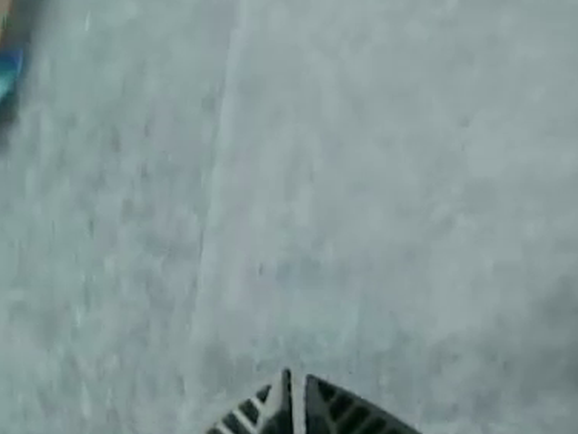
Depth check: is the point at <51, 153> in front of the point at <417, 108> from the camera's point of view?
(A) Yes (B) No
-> (B)
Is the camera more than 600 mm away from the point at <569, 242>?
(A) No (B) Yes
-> (A)
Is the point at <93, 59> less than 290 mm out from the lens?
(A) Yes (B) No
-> (B)
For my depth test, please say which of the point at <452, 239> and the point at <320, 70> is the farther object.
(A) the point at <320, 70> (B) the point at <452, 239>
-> (A)
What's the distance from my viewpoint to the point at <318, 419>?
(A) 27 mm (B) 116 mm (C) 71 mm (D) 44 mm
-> (B)
